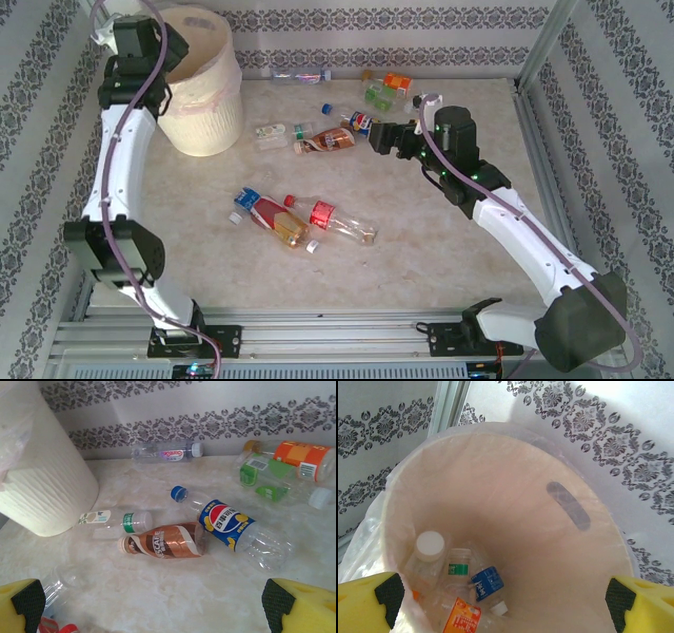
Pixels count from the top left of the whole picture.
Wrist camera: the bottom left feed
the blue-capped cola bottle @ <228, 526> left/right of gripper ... Right.
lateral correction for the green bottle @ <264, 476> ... 18.8 cm to the right.
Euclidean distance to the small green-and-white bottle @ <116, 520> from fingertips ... 35.9 cm.
